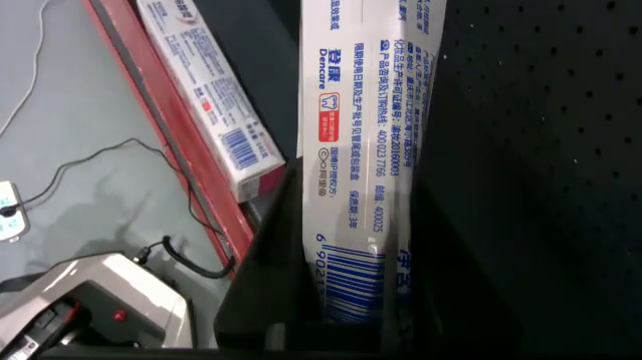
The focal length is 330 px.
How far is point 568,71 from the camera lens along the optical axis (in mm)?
311

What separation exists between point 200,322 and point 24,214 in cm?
69.9

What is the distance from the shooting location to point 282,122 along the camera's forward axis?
1.124 ft

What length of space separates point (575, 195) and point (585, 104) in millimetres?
94

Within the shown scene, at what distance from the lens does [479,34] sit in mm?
377

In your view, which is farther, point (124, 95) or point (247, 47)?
point (124, 95)

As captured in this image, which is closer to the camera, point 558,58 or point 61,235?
point 558,58

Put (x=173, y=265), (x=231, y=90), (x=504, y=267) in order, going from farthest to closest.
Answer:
(x=173, y=265), (x=504, y=267), (x=231, y=90)

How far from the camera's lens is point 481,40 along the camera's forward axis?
376mm

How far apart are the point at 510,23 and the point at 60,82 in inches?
61.14

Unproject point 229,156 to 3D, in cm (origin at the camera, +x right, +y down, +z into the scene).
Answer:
(-7.1, -1.7, 25.1)

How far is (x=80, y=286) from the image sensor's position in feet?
2.842

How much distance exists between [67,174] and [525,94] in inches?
55.04

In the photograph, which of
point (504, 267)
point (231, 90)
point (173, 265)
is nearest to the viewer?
point (231, 90)

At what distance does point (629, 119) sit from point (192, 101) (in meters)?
0.364

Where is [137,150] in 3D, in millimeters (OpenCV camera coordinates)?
(-689, -108, 1224)

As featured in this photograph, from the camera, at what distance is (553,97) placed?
33.1 cm

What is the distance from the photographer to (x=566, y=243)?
1.188 feet

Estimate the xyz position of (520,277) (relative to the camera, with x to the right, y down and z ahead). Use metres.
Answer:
(0.205, 0.101, 0.343)

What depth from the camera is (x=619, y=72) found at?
0.917ft

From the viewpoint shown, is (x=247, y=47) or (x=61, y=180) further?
(x=61, y=180)

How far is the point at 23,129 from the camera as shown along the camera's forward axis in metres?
1.206

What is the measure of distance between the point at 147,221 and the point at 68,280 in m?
0.321
